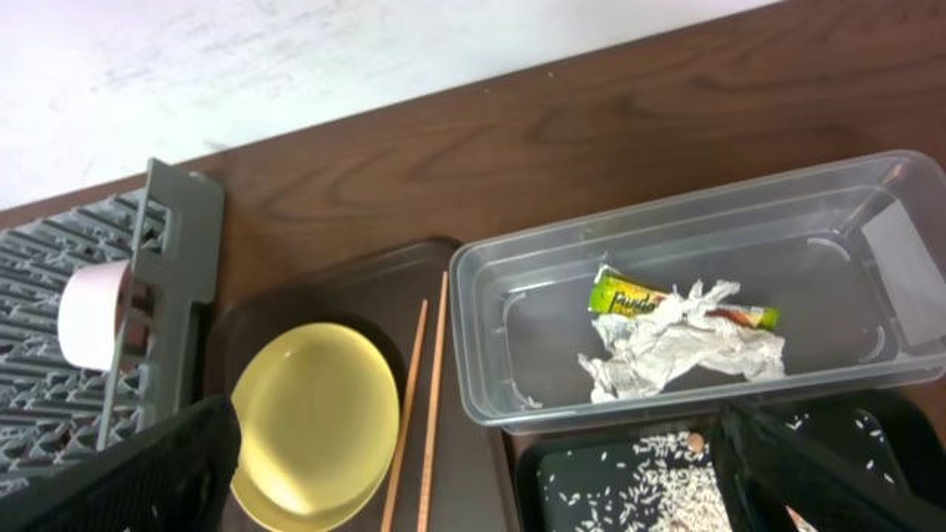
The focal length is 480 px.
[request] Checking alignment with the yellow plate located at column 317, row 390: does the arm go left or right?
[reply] Left!
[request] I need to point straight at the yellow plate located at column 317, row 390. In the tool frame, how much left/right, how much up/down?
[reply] Move 15.0 centimetres left and 23.5 centimetres down.
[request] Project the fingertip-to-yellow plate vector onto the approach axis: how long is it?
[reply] The yellow plate is 30.0 centimetres ahead.
